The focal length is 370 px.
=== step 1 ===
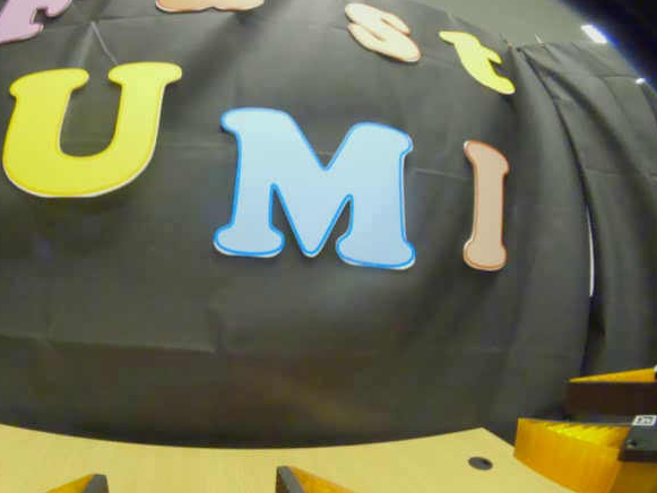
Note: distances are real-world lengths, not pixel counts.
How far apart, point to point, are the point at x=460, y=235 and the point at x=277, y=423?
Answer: 55.9cm
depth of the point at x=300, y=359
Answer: 60.0cm
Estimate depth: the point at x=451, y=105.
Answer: 80.9cm
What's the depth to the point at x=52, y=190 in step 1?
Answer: 49.2cm
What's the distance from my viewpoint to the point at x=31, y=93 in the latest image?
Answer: 48.9cm
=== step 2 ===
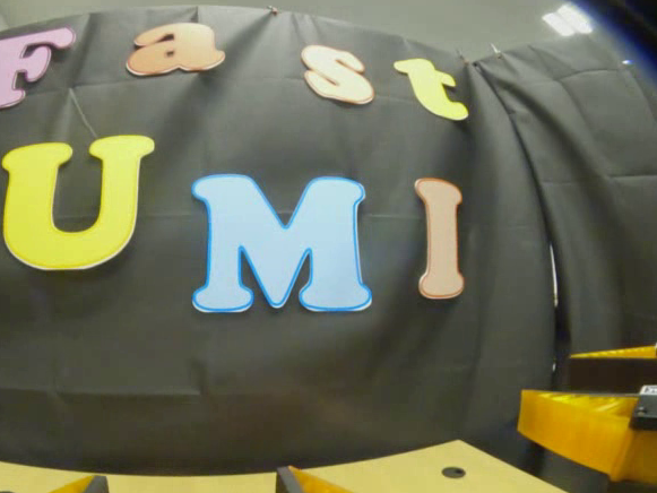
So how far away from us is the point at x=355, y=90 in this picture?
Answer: 87.7cm
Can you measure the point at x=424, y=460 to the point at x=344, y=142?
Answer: 81.7cm
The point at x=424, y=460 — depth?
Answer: 66.1cm
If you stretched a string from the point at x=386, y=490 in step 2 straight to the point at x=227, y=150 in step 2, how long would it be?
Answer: 83.6cm
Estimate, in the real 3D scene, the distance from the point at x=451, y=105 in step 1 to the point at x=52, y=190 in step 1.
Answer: 89.8cm
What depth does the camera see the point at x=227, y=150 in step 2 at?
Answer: 74.3cm
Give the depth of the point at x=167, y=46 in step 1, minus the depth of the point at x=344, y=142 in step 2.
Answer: -19.5cm
